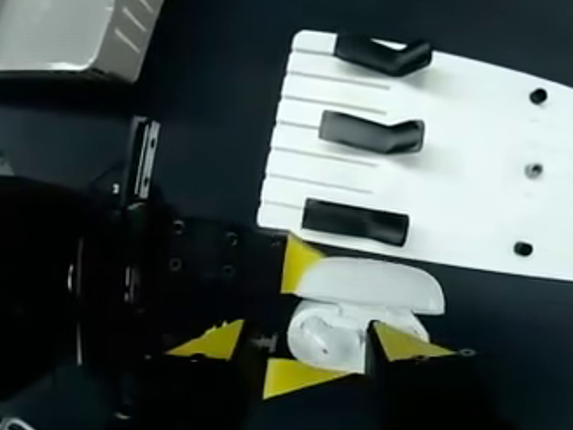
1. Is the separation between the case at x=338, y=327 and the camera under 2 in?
no
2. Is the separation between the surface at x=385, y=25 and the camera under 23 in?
yes
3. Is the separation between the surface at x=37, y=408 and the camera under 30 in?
yes
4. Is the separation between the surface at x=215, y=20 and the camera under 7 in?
no
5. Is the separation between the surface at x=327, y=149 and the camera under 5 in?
no
